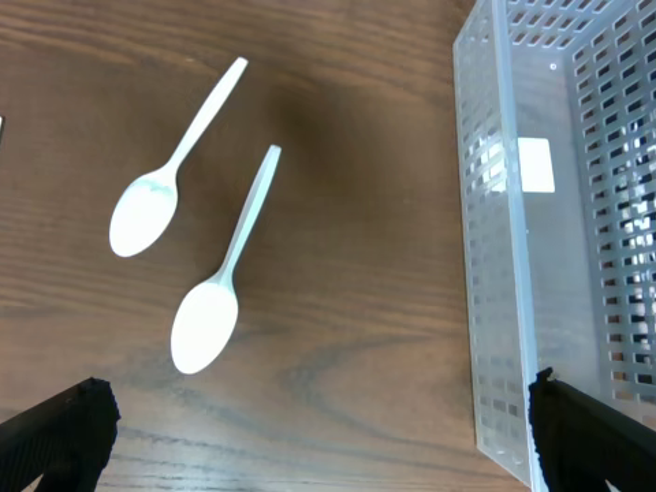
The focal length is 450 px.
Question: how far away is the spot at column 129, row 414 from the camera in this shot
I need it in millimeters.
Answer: 276mm.

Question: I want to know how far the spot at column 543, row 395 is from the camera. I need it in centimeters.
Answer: 9.2cm.

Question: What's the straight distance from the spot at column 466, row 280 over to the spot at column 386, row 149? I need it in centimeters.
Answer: 11.6cm.

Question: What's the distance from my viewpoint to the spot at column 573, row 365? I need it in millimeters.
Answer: 333mm.

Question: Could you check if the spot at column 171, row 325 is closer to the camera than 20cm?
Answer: No.

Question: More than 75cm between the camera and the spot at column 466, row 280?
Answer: No.

